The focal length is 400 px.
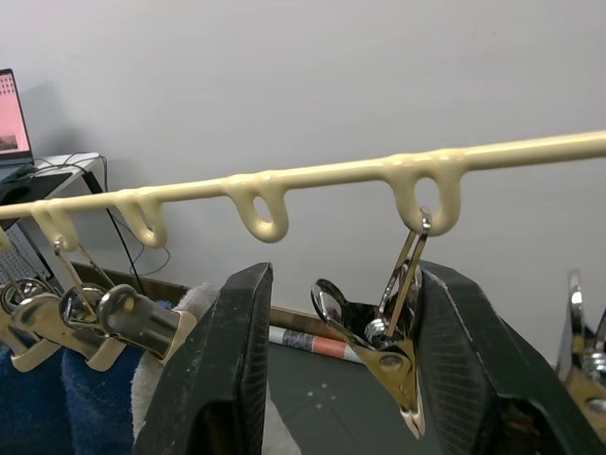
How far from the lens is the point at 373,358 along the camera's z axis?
100 millimetres

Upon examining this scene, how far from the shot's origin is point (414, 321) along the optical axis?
0.09 meters

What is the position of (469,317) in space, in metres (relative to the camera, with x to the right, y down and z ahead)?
(0.030, 0.016, 0.071)

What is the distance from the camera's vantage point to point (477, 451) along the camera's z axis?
6.5 cm

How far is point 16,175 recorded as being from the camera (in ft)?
3.02

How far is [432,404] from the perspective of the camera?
82 millimetres

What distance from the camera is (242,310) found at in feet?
0.25

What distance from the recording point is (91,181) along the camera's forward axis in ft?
3.04

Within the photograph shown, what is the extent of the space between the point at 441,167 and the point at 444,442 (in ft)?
0.18

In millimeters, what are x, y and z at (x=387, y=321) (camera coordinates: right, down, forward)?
(20, 22, 95)

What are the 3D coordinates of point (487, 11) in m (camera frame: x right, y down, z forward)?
(0.273, -0.319, 0.588)

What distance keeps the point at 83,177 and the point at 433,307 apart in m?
1.00

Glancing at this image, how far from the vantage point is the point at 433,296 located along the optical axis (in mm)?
85

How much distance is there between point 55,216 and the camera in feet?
0.35
